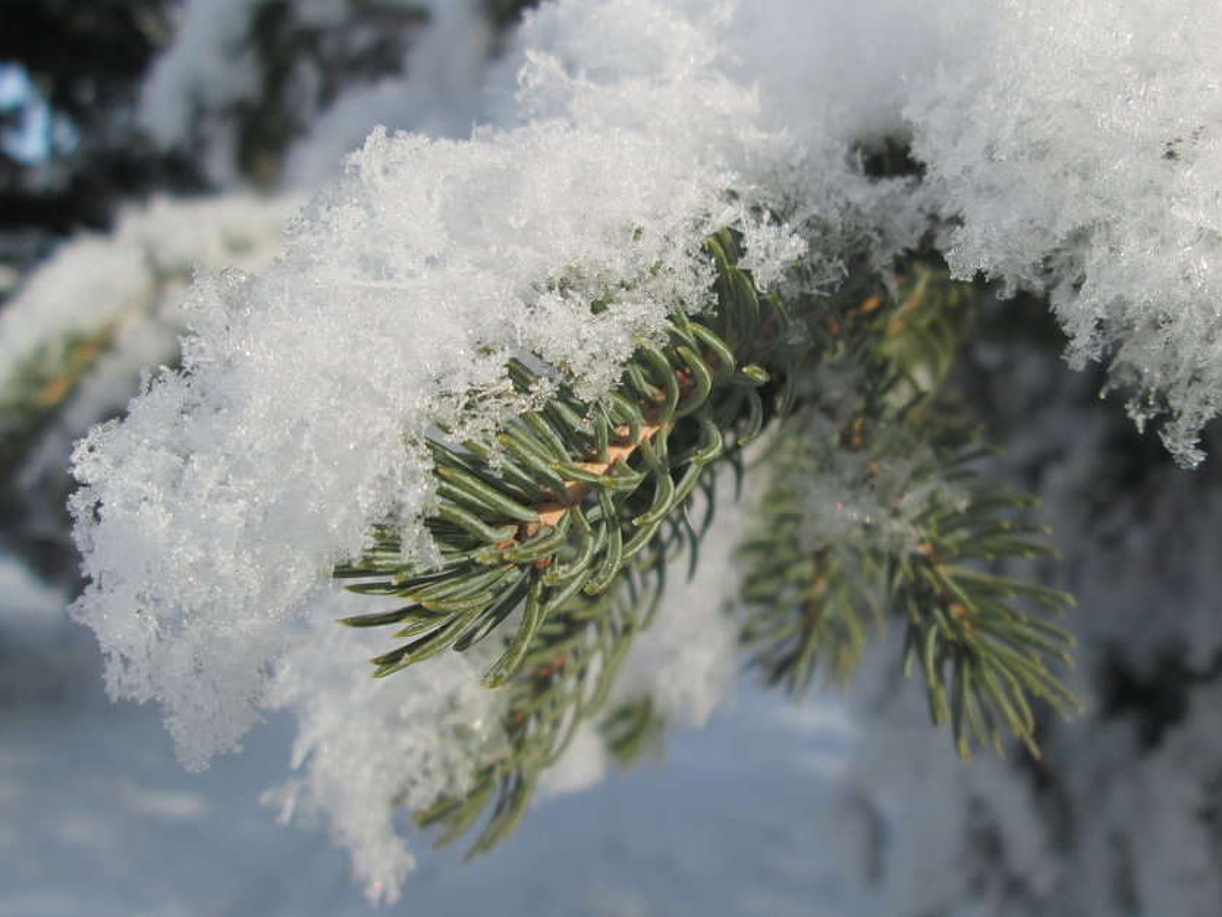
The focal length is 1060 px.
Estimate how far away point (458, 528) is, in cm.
8.2
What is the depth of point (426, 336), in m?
0.081
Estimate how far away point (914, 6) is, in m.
0.101
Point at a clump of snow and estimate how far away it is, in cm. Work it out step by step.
Pixel: (465, 716)
Edge pixels: (272, 793), (732, 622)
Span in pixels = √((732 − 272)² + (793 − 622)²) = 491 px
True span ≈ 5.7 cm
Distance = focal length × true span ÷ span in pixels = 1060 × 5.7 ÷ 491 = 12.3 cm
